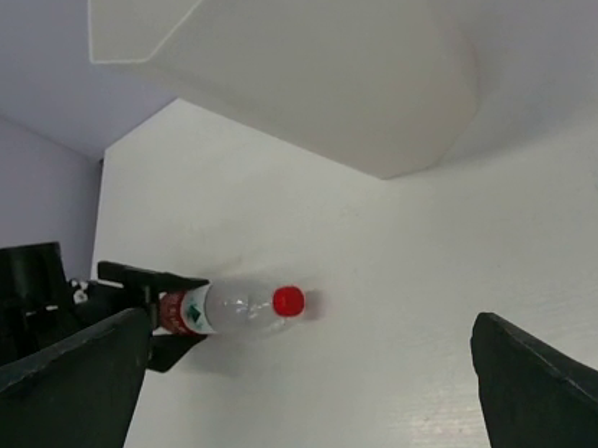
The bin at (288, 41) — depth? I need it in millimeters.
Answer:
353 mm or so.
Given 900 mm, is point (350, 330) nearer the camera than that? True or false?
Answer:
true
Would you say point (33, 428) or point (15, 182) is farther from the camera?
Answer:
Probably point (15, 182).
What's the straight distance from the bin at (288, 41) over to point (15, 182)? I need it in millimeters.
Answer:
About 756 mm apart.
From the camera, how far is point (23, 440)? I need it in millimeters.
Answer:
It's about 92 mm away.
